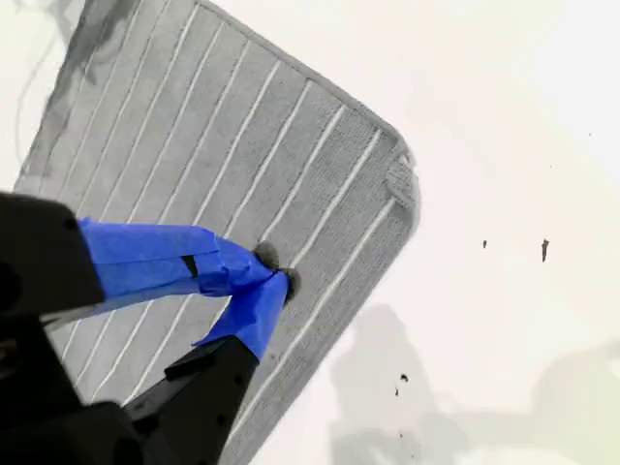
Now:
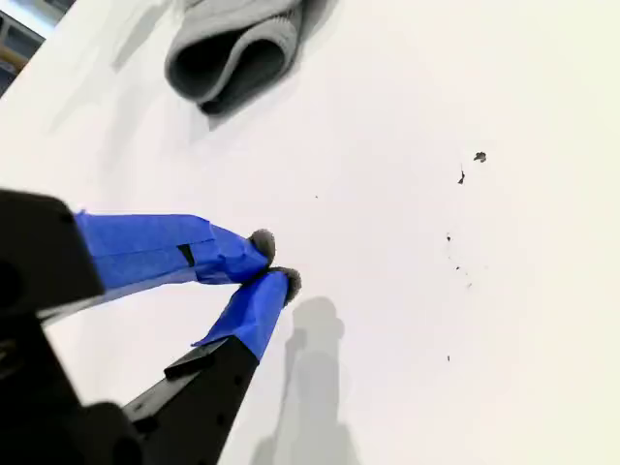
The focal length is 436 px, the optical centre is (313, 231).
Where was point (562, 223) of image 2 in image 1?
[461, 428]
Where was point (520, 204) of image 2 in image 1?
[436, 413]
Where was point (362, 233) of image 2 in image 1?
[338, 425]
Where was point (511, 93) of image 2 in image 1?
[411, 329]
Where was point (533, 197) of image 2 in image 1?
[442, 409]
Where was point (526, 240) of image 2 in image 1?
[444, 438]
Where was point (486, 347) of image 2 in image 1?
out of view
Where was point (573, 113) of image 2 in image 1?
[453, 353]
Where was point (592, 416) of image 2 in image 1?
out of view
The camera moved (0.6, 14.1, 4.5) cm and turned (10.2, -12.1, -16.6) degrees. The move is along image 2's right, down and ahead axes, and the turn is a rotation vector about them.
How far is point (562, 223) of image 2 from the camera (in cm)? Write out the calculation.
Same point in image 1: (461, 428)
Lens distortion: small
Without the rotation = (461, 428) rotated by (-10.2, 12.1, 16.6) degrees = (506, 614)
Disparity in y = 614 - 223 = 391 px
Pixels from centre = 614 - 231 = 383 px
Depth = (focal length * move down - pixels from centre * move ahead) / disparity = (436 * 14.1 - 383 * 4.5) / 391 = (6147.6 - 1723.5) / 391 = 4424.1 / 391 = 11.3 cm
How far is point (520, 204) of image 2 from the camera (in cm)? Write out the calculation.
Same point in image 1: (436, 413)
Lens distortion: small
Without the rotation = (436, 413) rotated by (-10.2, 12.1, 16.6) degrees = (479, 581)
Disparity in y = 581 - 204 = 377 px
Pixels from centre = 581 - 231 = 350 px
Depth = (focal length * move down - pixels from centre * move ahead) / disparity = (436 * 14.1 - 350 * 4.5) / 377 = (6147.6 - 1575) / 377 = 4572.6 / 377 = 12.1 cm
